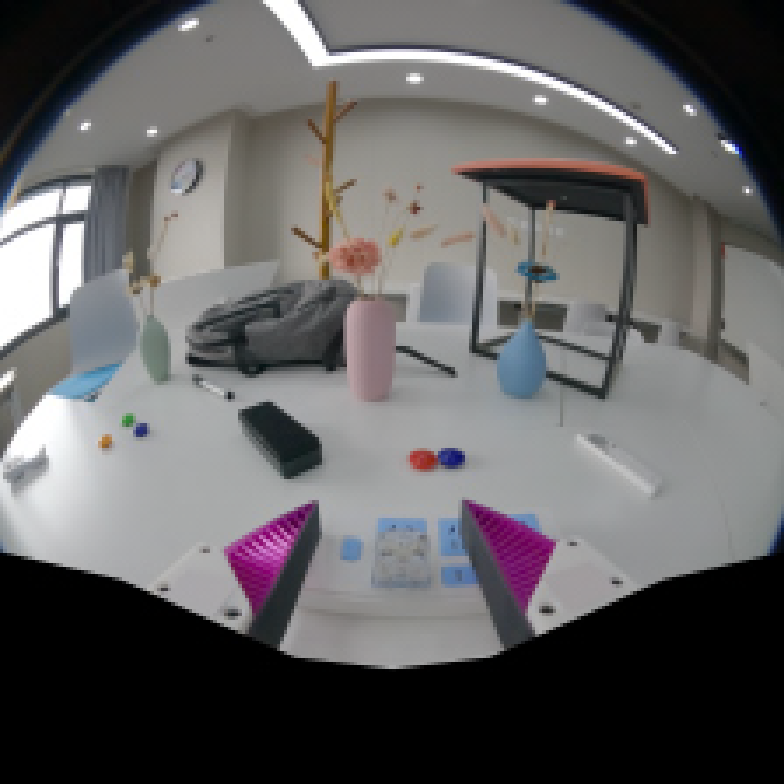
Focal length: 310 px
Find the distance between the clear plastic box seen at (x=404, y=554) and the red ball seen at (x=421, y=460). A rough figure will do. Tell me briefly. That's roughly 17 cm.
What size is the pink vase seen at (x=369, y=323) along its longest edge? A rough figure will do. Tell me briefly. I'd say 16 cm.
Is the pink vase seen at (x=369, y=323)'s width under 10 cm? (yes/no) yes
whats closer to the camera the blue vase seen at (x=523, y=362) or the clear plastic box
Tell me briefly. Looks like the clear plastic box.
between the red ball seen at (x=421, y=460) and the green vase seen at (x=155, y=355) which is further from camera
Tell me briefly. The green vase is the more distant one.
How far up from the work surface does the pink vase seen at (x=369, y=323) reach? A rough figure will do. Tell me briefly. Its top is 15 cm up.
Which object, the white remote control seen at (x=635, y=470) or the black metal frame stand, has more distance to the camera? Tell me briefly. My answer is the black metal frame stand.
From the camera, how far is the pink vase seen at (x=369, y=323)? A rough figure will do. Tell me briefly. Around 43 cm.
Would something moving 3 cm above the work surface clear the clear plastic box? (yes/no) no
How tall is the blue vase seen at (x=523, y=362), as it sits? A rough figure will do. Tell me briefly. It stands 12 cm high.
